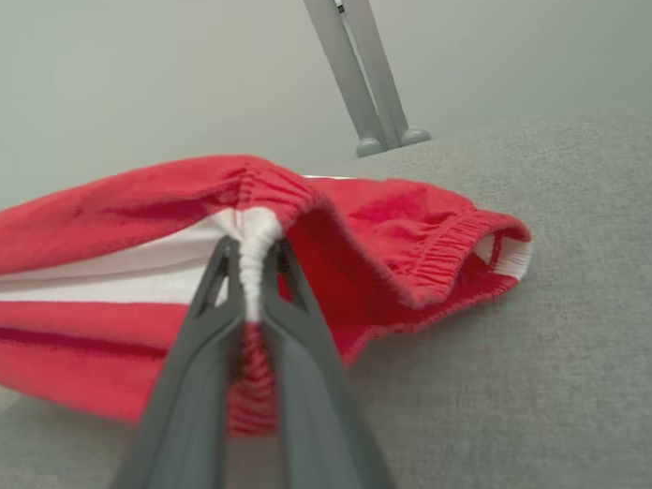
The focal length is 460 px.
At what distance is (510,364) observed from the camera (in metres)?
0.208

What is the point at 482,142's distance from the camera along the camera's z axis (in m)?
0.359

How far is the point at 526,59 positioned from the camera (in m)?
0.611

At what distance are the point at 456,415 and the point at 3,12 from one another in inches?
35.04

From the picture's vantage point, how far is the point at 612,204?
257 millimetres

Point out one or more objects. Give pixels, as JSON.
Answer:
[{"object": "garment", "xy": [86, 269]}]

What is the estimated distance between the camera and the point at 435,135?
0.702 meters

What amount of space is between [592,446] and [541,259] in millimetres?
92

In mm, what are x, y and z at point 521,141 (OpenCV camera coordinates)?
(131, -71, 339)

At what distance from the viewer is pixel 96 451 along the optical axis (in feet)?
0.810

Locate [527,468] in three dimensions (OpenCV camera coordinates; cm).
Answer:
(6.8, 7.6, 17.7)

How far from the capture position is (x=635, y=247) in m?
0.232

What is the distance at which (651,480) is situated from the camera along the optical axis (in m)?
0.164

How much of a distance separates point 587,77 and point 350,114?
11.66 inches

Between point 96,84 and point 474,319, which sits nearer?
point 474,319

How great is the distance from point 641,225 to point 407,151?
18.7 centimetres

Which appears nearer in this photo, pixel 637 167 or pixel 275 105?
pixel 637 167

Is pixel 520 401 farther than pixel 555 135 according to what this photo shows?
No
